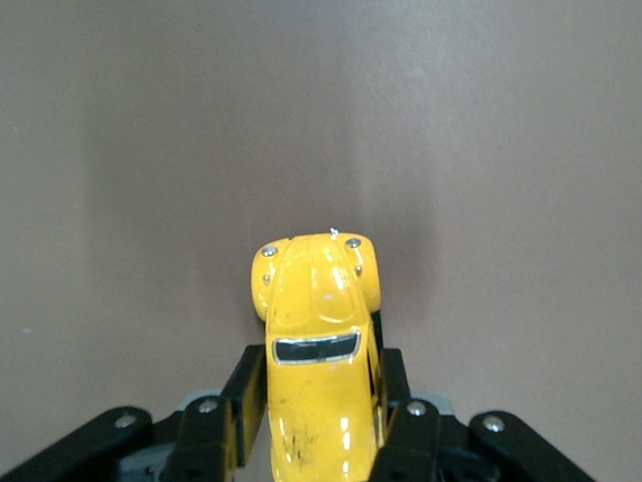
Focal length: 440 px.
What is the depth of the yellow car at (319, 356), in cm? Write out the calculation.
Physical span ≈ 3.8 cm
Opposite edges: (266, 358), (378, 354)
Apparent span = √((378 − 266)² + (358 − 354)²) = 112 px
Distance = focal length × physical span ÷ apparent span = 440 × 3.8 ÷ 112 = 14.9 cm
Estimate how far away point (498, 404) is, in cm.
18.0
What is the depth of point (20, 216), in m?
0.18
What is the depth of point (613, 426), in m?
0.18
